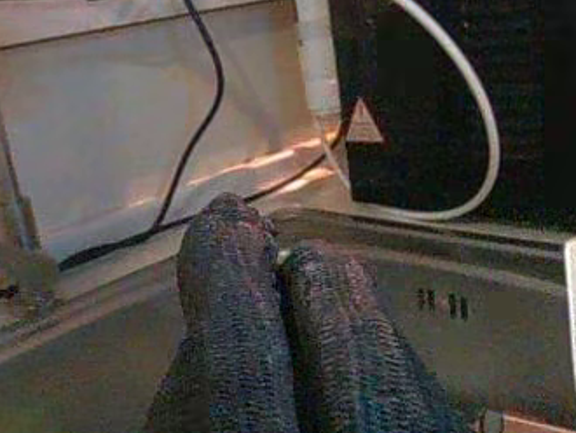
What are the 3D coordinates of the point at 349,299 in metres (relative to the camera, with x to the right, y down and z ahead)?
(0.007, 0.010, 0.080)

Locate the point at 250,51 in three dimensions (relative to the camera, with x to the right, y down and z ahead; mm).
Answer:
(-42, -178, 768)

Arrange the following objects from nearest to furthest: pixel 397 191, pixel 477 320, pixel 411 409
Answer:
pixel 411 409
pixel 477 320
pixel 397 191

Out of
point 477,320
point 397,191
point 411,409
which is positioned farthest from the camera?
point 397,191

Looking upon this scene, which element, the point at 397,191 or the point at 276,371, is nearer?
the point at 276,371

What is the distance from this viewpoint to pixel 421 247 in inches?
23.47

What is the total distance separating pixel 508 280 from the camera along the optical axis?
20.91 inches

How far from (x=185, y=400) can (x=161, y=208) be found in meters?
0.640

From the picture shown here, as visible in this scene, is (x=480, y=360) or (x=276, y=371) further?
(x=480, y=360)

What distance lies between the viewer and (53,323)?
20.96 inches

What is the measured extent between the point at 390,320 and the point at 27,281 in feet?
1.587

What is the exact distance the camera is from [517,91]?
559mm

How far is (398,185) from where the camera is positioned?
66.0 centimetres

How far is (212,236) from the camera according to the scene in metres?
0.093

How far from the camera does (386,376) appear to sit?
67 mm

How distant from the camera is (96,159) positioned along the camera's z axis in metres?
0.641

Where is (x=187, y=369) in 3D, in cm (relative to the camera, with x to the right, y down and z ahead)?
(-1.0, 1.5, 6.7)

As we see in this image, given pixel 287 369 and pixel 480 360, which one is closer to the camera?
pixel 287 369

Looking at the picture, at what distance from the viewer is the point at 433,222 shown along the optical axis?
2.101 feet

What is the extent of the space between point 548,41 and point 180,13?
32.3cm

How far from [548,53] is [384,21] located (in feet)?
0.454

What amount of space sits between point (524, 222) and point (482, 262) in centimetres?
6.6

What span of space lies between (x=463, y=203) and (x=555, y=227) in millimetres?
76
